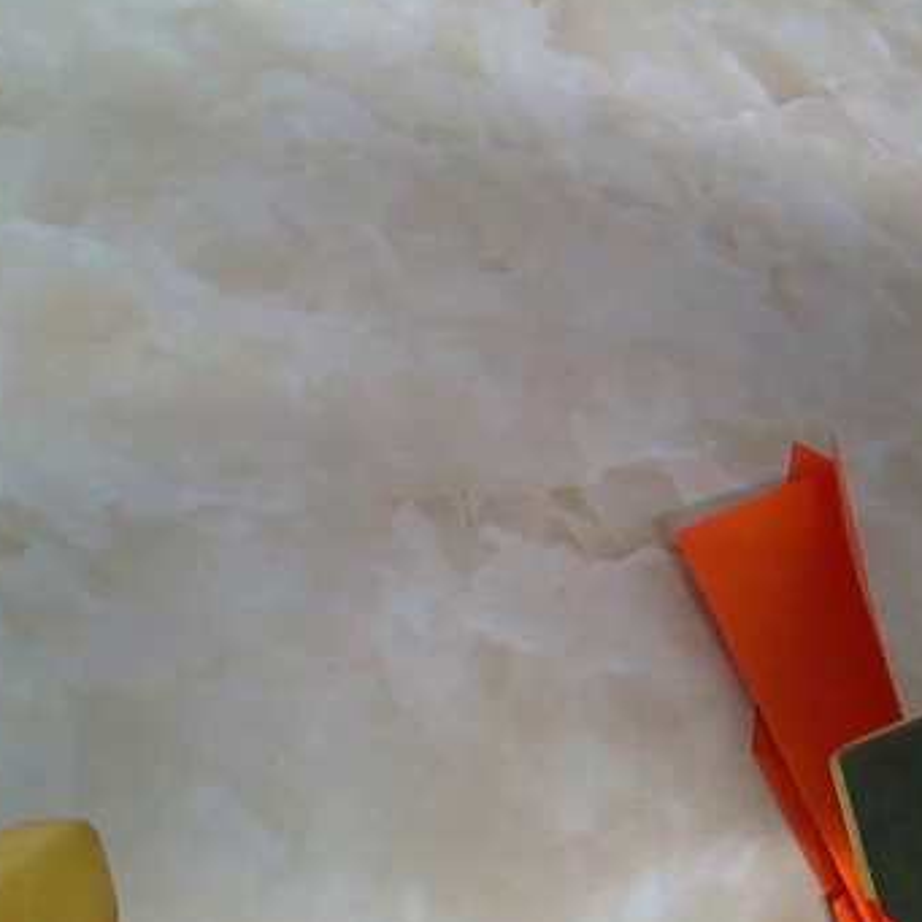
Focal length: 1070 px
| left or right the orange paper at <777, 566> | right |
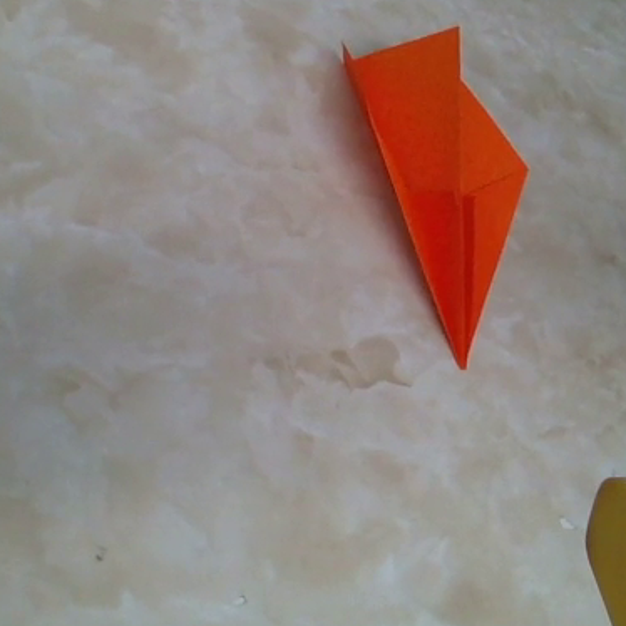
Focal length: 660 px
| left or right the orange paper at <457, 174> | right |
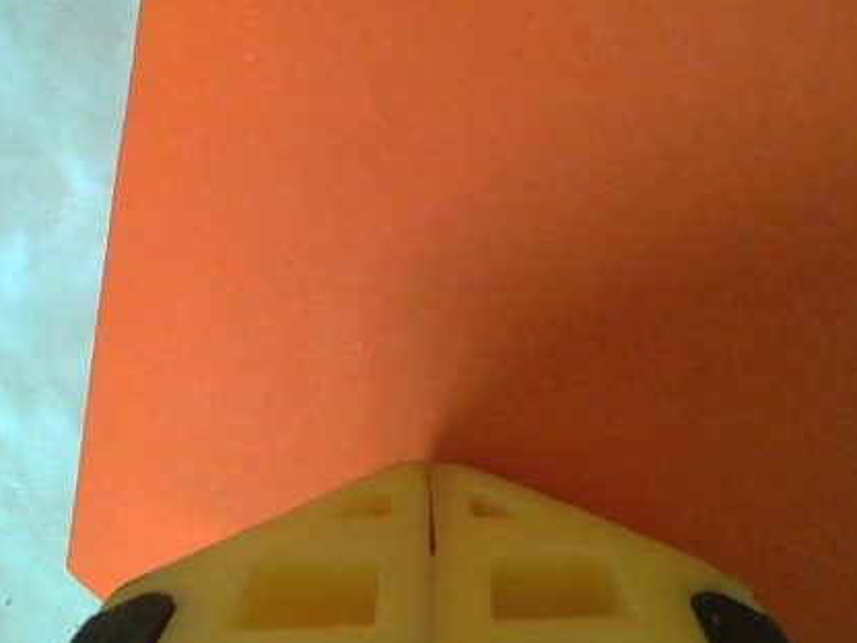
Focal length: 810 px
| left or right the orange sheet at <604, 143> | right |
